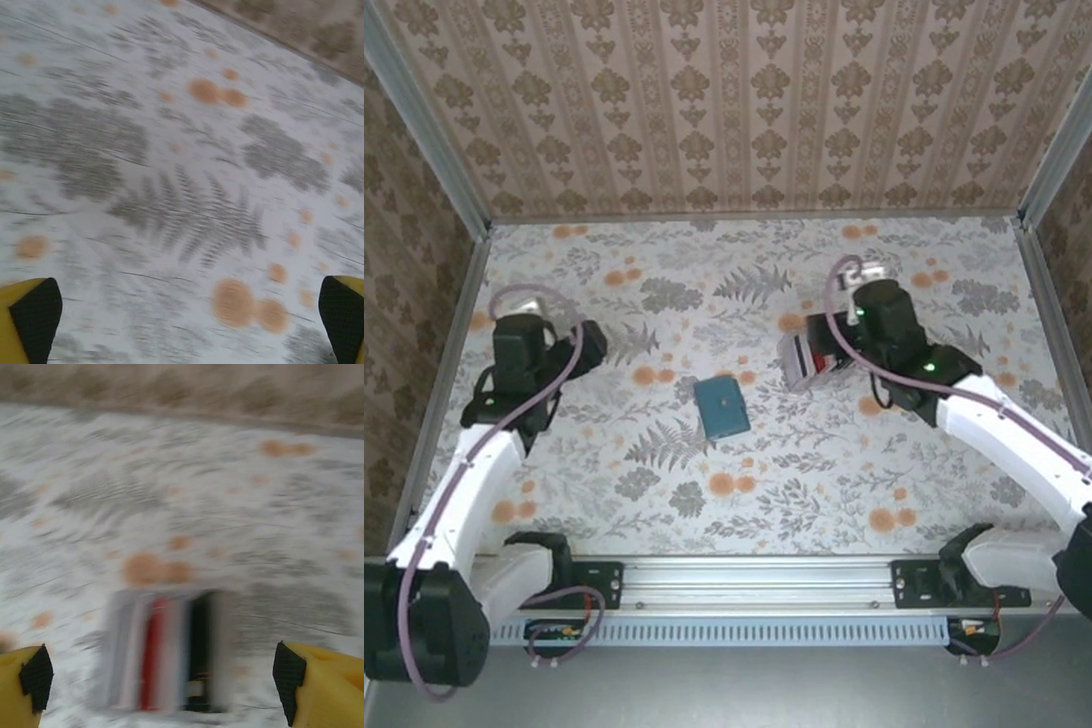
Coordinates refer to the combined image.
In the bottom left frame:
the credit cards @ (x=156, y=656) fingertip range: 15.3 cm.
